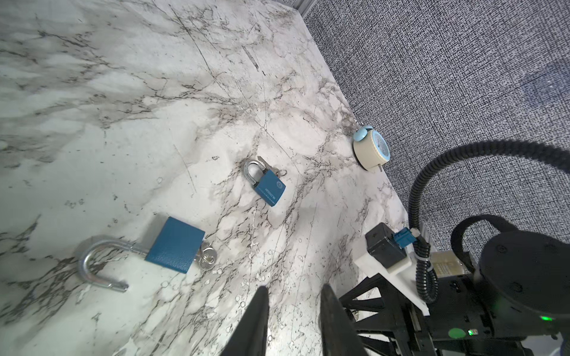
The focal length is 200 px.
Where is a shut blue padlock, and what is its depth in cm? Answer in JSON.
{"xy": [271, 189], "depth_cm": 26.3}
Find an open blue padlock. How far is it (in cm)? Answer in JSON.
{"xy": [174, 243], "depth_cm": 17.4}
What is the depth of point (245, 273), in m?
0.219
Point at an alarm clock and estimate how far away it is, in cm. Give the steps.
Pixel: (371, 150)
Opposite edges: (358, 130), (381, 165)
Size in the image = sqrt((381 - 358)^2 + (165 - 130)^2) = 42 px
True size ≈ 9.4 cm
Distance = focal length * true size / size in the image = 200 * 9.4 / 42 = 44.8 cm
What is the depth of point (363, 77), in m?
0.581
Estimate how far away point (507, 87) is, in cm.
43.4
